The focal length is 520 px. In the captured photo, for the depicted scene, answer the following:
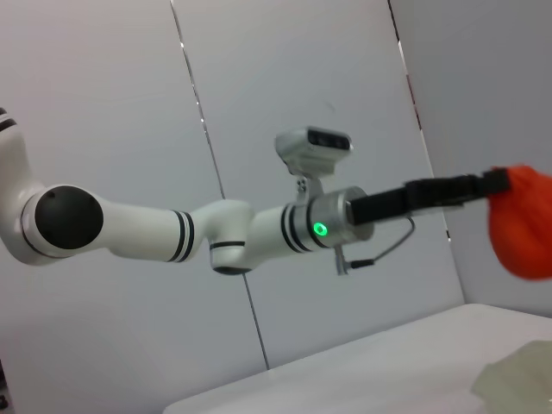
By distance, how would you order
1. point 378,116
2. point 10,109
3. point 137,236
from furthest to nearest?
point 378,116, point 10,109, point 137,236

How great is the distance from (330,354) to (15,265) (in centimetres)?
54.2

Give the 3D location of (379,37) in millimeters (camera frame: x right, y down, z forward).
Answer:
(188, -330, 1014)

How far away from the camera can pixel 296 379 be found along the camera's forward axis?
33.14 inches

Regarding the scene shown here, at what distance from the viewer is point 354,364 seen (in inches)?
33.14

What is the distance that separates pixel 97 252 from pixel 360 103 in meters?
0.549

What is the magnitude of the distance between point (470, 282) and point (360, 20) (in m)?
0.547

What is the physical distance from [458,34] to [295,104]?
298 mm

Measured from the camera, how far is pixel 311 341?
0.962 meters

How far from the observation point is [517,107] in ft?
2.582

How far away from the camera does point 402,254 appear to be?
3.342 feet

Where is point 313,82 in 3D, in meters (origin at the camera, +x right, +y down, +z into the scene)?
(0.059, -0.235, 0.974)

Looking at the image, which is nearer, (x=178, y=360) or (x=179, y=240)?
(x=179, y=240)

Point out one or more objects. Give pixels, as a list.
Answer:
- orange (522, 220)

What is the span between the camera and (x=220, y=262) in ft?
1.990

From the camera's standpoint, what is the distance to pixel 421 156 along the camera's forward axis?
3.390 feet

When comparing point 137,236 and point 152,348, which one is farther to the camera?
point 152,348

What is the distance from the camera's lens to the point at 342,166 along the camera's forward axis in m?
0.988
